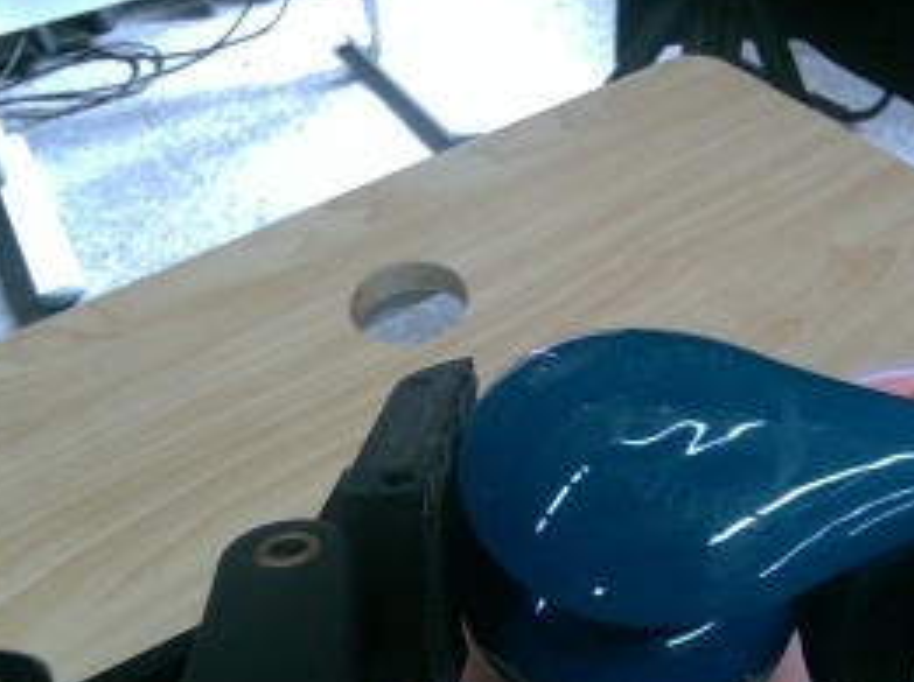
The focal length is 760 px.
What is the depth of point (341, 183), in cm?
139.9
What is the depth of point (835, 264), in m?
0.334
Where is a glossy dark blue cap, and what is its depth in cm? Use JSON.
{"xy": [716, 487], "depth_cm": 7.5}
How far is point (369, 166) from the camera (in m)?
1.436
